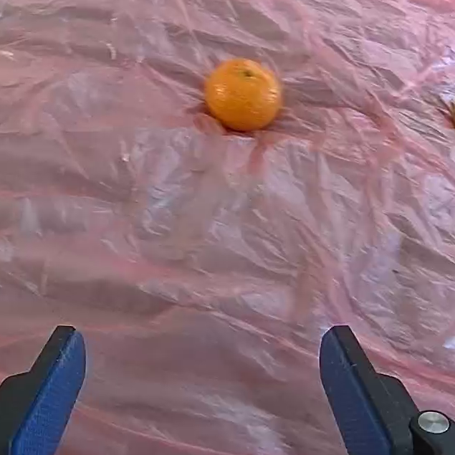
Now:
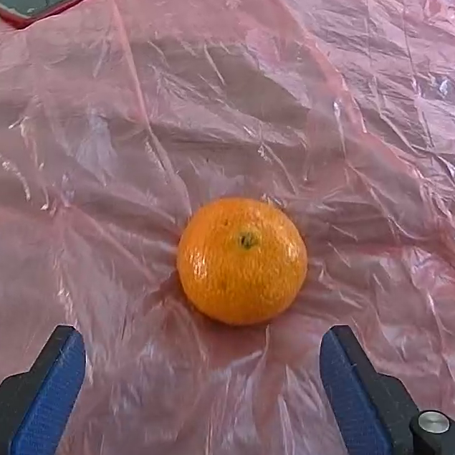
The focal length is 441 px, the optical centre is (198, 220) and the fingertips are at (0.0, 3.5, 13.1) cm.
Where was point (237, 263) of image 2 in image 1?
[241, 81]
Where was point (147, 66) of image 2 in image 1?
[189, 3]
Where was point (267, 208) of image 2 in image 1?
[259, 66]
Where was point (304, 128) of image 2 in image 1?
[285, 43]
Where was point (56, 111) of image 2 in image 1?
[135, 17]
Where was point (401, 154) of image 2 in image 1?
[346, 63]
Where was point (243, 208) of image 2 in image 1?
[246, 61]
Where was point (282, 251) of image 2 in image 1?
[269, 85]
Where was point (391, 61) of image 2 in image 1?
[348, 18]
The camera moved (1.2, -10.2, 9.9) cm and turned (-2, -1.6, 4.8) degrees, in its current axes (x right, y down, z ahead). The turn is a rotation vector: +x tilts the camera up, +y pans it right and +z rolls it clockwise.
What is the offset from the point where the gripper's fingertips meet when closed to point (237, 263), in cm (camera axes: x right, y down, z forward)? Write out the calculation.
Match in image 1: (241, 81)
Lens distortion: small
Corrected for the turn = (241, 81) rotated by (2, 1.6, -4.8) degrees = (241, 60)
Disparity in y = 60 - 263 = -203 px
Pixels from centre = 60 - 220 = -160 px
Depth = (focal length × move down - pixels from centre × move ahead) / disparity = (441 × (-10.2) - (-160) × 9.9) / (-203) = (-4498.2 - (-1584)) / (-203) = -2914.2 / (-203) = 14.4 cm
Right of the camera = (x - centre x) × depth / focal length = (237 - 198) × 14.4 / 441 = 1.3 cm
Down from the camera = (y - centre y) × depth / focal length = (263 - 220) × 14.4 / 441 = 1.4 cm
Offset = (right, down, depth) - fingertips = (1.3, 1.4, 14.4) - (0.0, 3.5, 13.1) = (1.3, -2.1, 1.3) cm
Is that point where the fingertips would close? no
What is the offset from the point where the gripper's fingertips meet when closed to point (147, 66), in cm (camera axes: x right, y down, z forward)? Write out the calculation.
Match in image 1: (189, 3)
Lens distortion: too large to triangulate
Estimated depth ≈ 20.3 cm
Right of the camera ≈ -2.5 cm
Down from the camera ≈ -7.4 cm
Offset = (right, down, depth) - fingertips = (-2.5, -7.4, 20.3) - (0.0, 3.5, 13.1) = (-2.5, -10.9, 7.2) cm
Is that point where the fingertips would close? no
